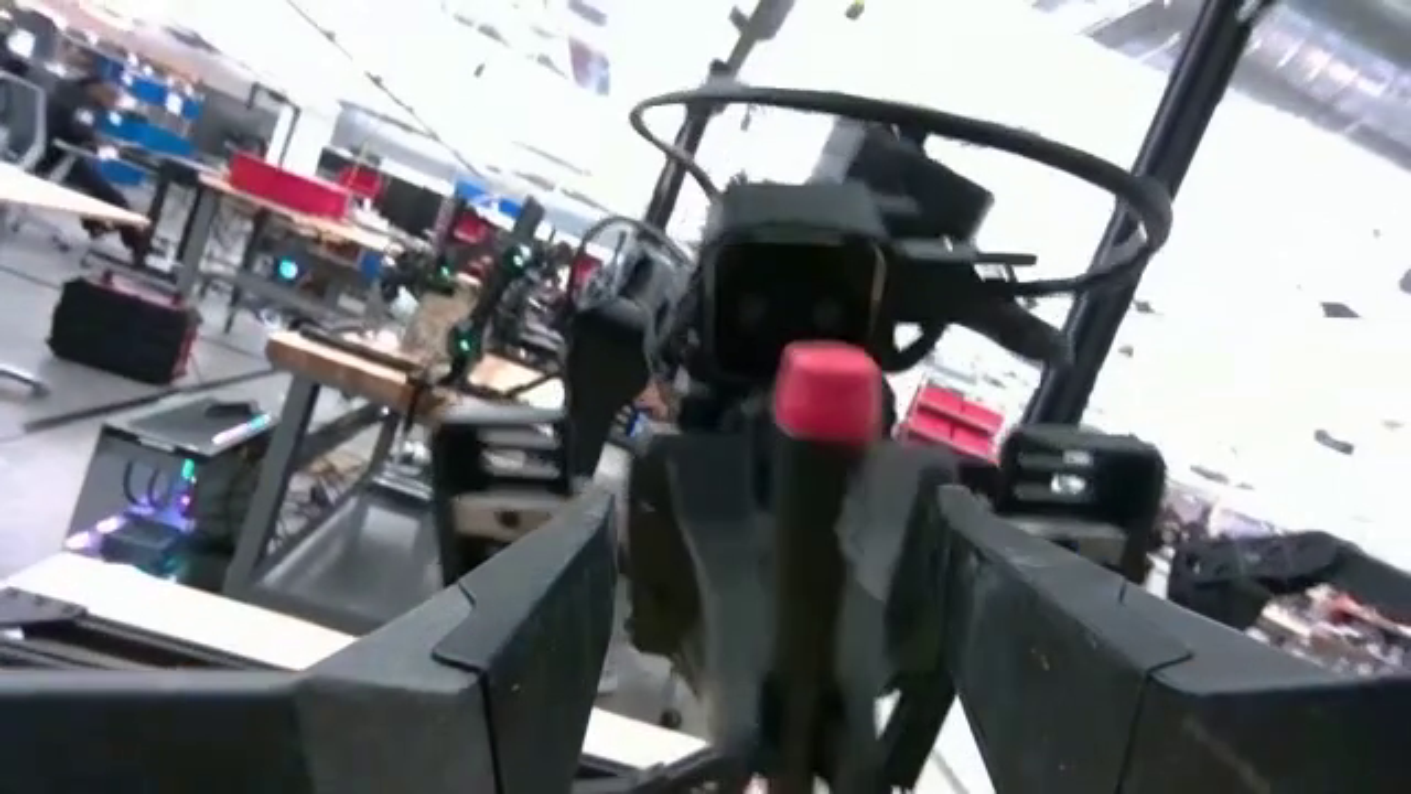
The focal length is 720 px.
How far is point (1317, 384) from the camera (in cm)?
355.7
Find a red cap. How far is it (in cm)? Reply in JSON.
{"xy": [832, 395], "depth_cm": 9.9}
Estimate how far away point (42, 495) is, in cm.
224.7
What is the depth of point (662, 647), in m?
0.176
